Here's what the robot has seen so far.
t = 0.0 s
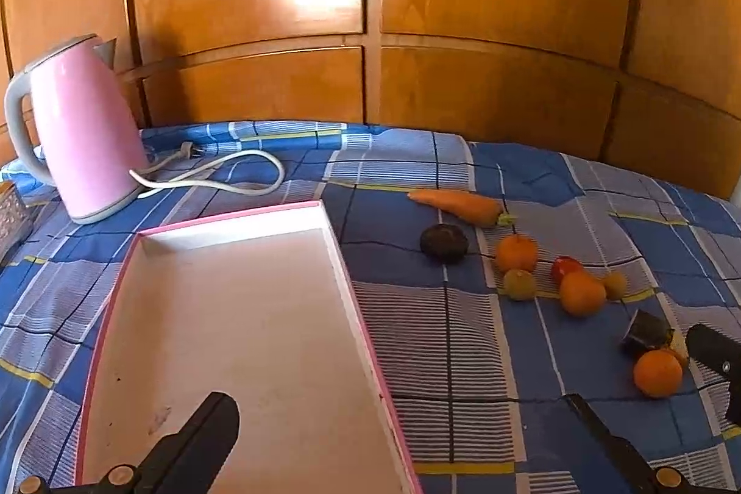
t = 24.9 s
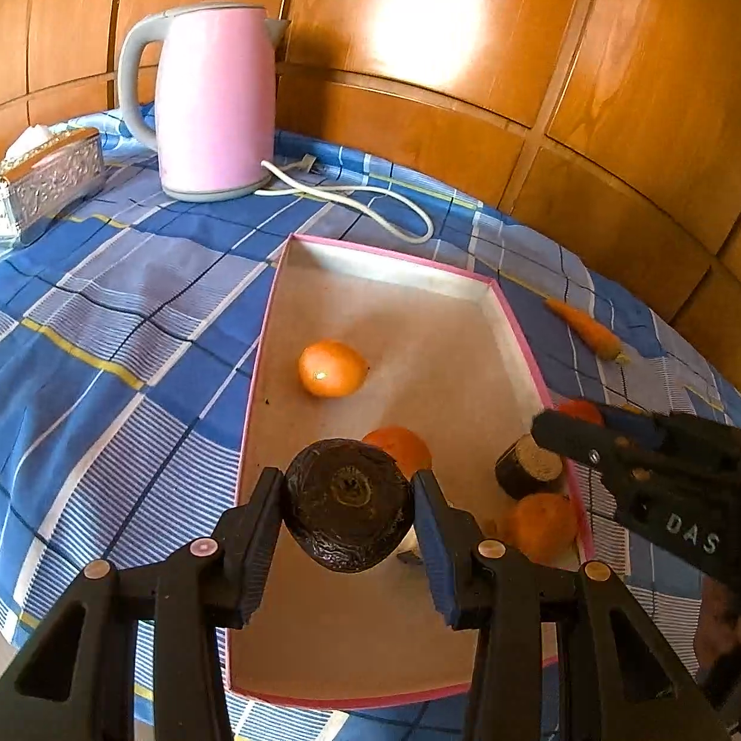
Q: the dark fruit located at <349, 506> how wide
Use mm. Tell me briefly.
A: Approximately 39 millimeters.
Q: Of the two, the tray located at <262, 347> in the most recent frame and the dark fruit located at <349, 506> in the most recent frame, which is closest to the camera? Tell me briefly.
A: The dark fruit is closest.
